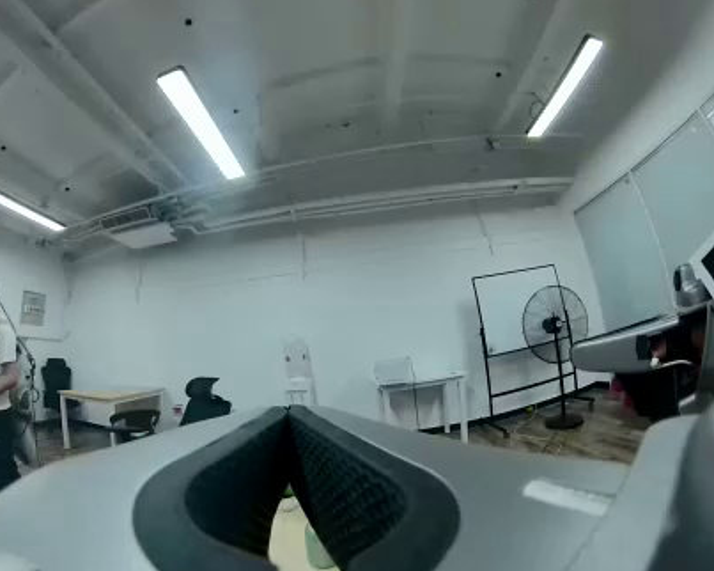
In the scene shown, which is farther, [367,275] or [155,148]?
[367,275]

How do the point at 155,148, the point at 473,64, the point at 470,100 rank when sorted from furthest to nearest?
1. the point at 470,100
2. the point at 473,64
3. the point at 155,148

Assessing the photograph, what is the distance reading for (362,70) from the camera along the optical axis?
7.597 ft

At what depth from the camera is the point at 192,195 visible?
2.85m

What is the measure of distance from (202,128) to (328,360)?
2635mm

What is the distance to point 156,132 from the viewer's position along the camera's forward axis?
207.7 centimetres

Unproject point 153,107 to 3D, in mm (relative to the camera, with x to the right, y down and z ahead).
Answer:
(-1895, -1783, 1793)

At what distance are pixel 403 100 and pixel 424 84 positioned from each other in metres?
0.30

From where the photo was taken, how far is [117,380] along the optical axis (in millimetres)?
2721

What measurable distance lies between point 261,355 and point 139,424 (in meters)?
1.54

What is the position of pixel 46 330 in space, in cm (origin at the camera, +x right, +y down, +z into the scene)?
(-469.2, 80.1, 237.3)

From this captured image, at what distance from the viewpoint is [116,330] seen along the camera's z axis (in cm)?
287.8

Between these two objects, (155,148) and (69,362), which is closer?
(155,148)

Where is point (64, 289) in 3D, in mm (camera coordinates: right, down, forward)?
(-4786, 135, 2784)

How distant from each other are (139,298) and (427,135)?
4767 millimetres

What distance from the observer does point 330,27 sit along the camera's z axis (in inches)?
69.96

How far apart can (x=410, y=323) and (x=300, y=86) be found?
9.383ft

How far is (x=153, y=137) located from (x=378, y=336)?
134.86 inches

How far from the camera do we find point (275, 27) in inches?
63.43

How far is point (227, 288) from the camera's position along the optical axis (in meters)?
3.14

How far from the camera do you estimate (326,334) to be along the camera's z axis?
309.4cm

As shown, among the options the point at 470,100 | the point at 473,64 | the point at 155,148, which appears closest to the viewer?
the point at 155,148
